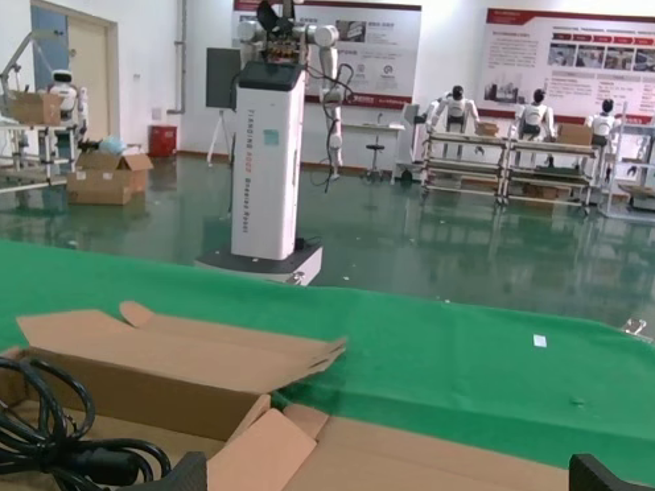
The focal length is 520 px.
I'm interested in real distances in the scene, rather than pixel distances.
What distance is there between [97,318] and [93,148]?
16.344 ft

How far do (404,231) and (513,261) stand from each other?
0.970 meters

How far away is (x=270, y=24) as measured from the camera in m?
2.517

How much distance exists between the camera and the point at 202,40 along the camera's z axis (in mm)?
6999

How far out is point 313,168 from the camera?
21.851 feet

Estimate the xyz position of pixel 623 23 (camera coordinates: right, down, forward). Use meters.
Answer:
(3.411, -2.564, 5.790)

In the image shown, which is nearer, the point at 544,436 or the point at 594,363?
the point at 544,436

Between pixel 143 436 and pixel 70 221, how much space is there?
4.177 metres

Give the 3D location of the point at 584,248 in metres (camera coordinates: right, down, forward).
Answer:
(2.138, 0.027, 4.209)

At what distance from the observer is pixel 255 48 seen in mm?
2581

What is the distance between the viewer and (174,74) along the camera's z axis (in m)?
7.184

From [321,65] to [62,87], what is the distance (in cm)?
357.8

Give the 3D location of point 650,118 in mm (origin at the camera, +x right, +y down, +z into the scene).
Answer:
(3786, -1497, 5884)

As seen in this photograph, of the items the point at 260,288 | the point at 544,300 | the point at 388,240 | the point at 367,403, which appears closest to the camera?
the point at 367,403

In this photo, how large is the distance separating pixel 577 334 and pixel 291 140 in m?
1.963

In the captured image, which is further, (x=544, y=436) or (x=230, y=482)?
(x=544, y=436)

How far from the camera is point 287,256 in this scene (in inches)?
106.74

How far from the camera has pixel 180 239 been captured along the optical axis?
152.62 inches

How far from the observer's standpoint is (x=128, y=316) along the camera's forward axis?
2.217ft

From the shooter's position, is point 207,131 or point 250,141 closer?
point 250,141

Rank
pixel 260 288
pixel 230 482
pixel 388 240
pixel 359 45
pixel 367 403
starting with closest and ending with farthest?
pixel 230 482, pixel 367 403, pixel 260 288, pixel 388 240, pixel 359 45

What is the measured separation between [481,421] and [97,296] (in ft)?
1.831

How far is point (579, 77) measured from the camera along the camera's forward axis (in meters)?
6.004
